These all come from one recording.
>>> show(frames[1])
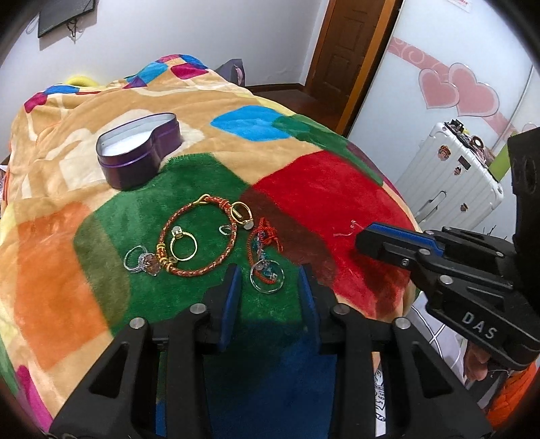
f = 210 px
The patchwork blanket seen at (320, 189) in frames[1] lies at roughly 7.0 inches from the camera.
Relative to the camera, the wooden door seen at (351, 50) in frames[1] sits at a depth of 49.2 inches.
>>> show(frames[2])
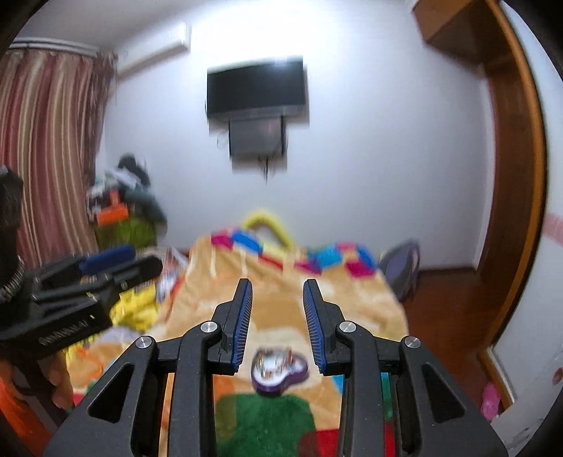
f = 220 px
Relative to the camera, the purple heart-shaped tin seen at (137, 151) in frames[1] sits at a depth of 5.5 inches.
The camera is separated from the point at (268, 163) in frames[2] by 60.5 inches.
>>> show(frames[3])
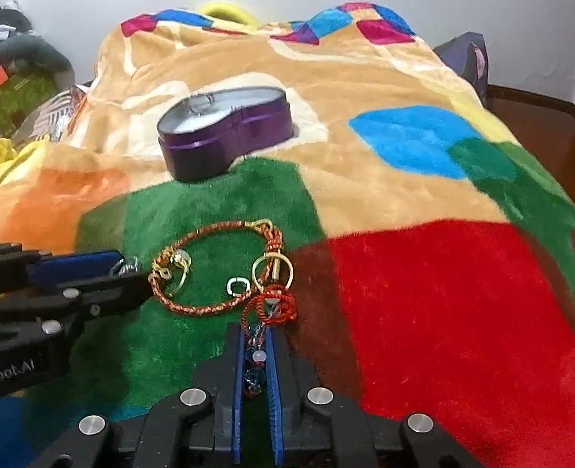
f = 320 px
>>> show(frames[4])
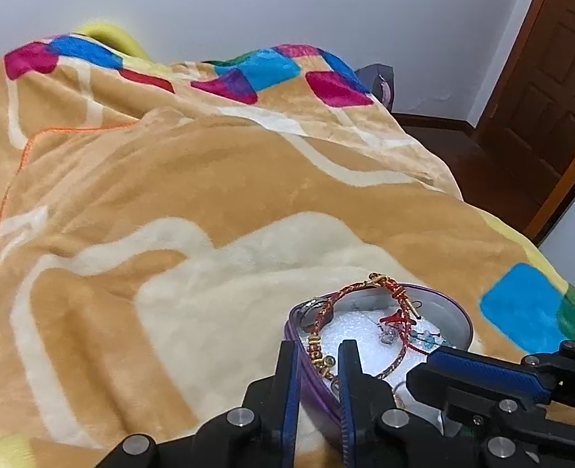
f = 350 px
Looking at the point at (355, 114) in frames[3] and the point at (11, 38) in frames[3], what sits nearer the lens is the point at (355, 114) in frames[3].
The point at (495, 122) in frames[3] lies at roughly 9.8 inches from the camera.
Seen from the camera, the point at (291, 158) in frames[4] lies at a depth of 11.0 inches.
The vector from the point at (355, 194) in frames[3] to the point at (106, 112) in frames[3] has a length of 12.2 inches.
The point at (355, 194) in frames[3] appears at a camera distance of 6.4 inches.
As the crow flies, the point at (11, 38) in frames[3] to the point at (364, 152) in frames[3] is 74.6 inches.
